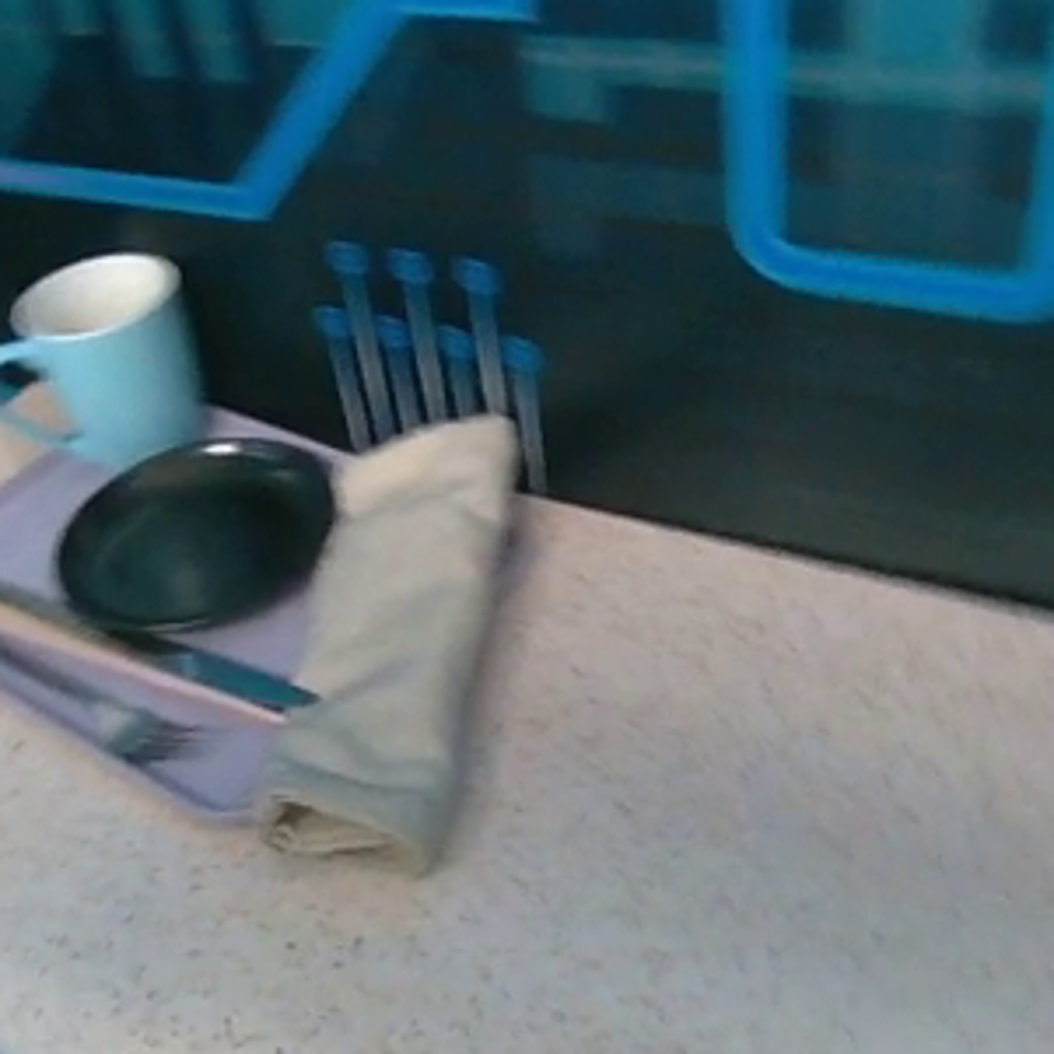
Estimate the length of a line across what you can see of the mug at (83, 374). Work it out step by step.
Actual span ~ 10.6 cm
Edge pixels: (64, 266), (98, 459)
Span in the image = sqrt((98 - 64)**2 + (459 - 266)**2) = 196 px
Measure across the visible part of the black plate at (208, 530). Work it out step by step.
Actual span ~ 14.3 cm
Edge pixels: (57, 572), (329, 504)
Span in the image = sqrt((329 - 57)**2 + (572 - 504)**2) = 280 px
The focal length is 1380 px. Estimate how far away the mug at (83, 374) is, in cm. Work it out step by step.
Depth = focal length * actual span / span in the image = 1380 * 10.6 / 196 = 74.6 cm
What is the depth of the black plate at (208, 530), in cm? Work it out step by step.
Depth = focal length * actual span / span in the image = 1380 * 14.3 / 280 = 70.5 cm
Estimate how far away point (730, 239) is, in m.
0.565
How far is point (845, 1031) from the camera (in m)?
0.476
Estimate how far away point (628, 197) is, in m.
0.577
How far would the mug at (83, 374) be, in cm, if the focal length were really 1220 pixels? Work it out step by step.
Depth = focal length * actual span / span in the image = 1220 * 10.6 / 196 = 66.0 cm
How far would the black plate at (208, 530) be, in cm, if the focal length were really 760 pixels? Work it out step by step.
Depth = focal length * actual span / span in the image = 760 * 14.3 / 280 = 38.8 cm
